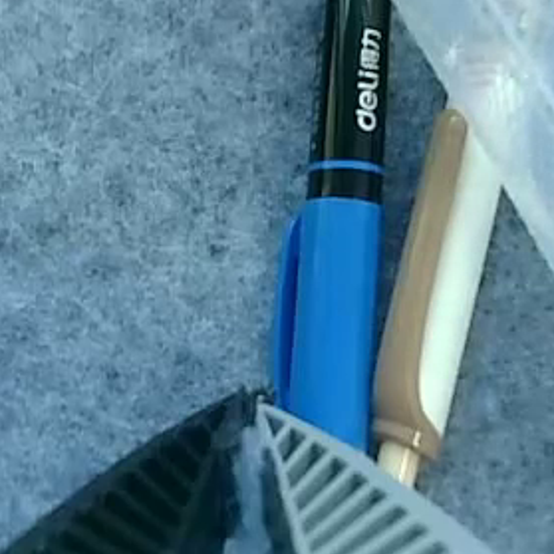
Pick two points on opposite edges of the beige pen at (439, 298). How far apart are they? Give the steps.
Actual size ~ 1.2 cm
Edges: (395, 288), (473, 306)
Size in the image = sqrt((473 - 395)**2 + (306 - 288)**2) = 80 px
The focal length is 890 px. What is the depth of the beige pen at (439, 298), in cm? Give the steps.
Distance from the camera = focal length * actual size / size in the image = 890 * 1.2 / 80 = 13.3 cm
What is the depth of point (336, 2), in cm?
13.5
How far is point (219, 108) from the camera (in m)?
0.141
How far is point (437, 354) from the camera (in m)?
0.127
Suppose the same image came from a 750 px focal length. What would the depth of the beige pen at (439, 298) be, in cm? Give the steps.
Distance from the camera = focal length * actual size / size in the image = 750 * 1.2 / 80 = 11.2 cm
